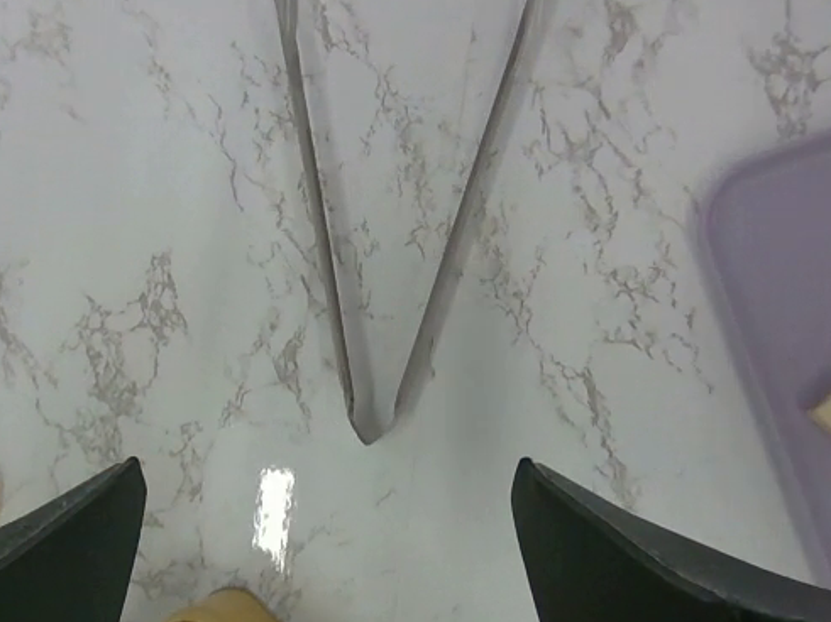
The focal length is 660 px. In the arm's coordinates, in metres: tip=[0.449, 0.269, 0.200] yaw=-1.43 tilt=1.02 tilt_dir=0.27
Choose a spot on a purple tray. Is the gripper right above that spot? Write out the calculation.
Purple tray: pixel (789, 227)
Spot straight below the gripper: (404, 480)
Error right in the picture ≈ 0.179 m
Error up in the picture ≈ 0.113 m
Picture right, in the arm's axes = (cos(yaw), sin(yaw)) = (cos(-1.43), sin(-1.43)) = (0.140, -0.990)
Picture up, in the arm's axes = (-sin(yaw), cos(yaw)) = (0.990, 0.140)
Move = error right · picture right + error up · picture up = 0.179 · (0.140, -0.990) + 0.113 · (0.990, 0.140) = (0.137, -0.161) m
Target = tip + move = (0.449, 0.269) + (0.137, -0.161) = (0.586, 0.108) m
Length of the move = √(0.137² + (-0.161)²) = 0.211 m
Lined up (within 0.02 m)? 0.211 ≥ 0.02, so no
